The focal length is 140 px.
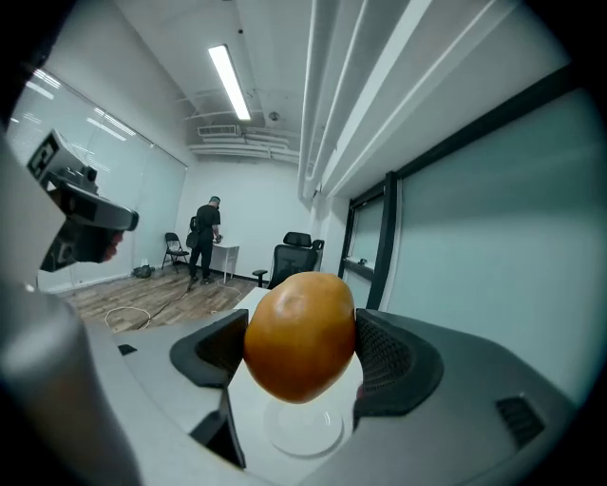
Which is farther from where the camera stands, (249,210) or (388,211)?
(249,210)

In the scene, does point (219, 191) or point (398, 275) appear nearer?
point (398, 275)

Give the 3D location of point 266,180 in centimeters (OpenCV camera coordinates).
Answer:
(-83.6, -141.1, 302.2)

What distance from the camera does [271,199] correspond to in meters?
3.05

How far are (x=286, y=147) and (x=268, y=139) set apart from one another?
17.83 inches

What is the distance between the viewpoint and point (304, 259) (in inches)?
66.01

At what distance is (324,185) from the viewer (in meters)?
2.25

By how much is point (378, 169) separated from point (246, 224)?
273.6cm

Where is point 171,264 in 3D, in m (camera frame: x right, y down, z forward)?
(-3.108, 0.530, 2.672)

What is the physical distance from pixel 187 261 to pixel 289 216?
8.680 feet

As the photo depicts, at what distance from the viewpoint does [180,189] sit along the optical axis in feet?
8.53

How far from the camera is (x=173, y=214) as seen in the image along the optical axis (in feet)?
8.41

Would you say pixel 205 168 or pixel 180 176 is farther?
pixel 205 168

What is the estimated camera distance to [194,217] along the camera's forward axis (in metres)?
2.05

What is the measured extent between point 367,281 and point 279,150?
107.60 inches

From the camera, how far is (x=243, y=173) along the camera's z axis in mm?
2966

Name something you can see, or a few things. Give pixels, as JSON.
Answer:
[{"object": "small clear plate", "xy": [304, 429]}]

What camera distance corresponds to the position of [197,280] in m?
2.40
